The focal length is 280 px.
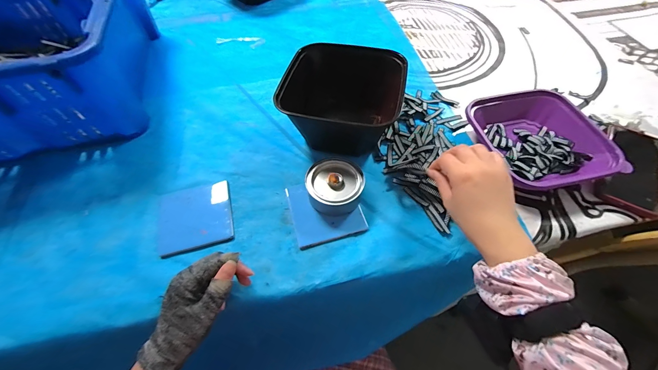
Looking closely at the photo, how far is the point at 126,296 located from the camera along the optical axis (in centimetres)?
40.0

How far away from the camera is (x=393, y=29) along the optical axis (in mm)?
750

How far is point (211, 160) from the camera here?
0.519 m

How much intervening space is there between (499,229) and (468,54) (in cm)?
53.7

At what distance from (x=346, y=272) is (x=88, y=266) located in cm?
39.6

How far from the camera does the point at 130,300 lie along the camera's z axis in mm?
394

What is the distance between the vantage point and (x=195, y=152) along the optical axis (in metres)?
0.540

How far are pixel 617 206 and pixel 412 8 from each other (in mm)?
713

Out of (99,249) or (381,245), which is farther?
(99,249)

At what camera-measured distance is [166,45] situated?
0.873 m

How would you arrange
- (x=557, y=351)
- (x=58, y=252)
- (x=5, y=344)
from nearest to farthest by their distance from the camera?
(x=557, y=351), (x=5, y=344), (x=58, y=252)

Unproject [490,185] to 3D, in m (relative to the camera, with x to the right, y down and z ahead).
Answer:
(0.186, 0.001, 0.327)

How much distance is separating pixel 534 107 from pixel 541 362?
445 millimetres

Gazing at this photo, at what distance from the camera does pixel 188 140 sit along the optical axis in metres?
0.563

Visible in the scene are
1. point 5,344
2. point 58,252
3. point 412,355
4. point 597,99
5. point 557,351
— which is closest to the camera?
point 557,351

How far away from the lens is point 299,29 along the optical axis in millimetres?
788

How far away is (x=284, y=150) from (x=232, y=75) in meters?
0.300

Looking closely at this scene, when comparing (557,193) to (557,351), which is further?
(557,193)

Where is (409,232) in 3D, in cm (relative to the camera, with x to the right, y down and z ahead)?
(11.6, 6.8, 40.8)

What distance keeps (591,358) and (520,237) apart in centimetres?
11.4

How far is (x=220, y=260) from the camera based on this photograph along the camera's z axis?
0.338 meters

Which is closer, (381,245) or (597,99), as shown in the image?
(381,245)

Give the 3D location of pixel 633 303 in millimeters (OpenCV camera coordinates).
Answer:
(1136, 441, 1057)
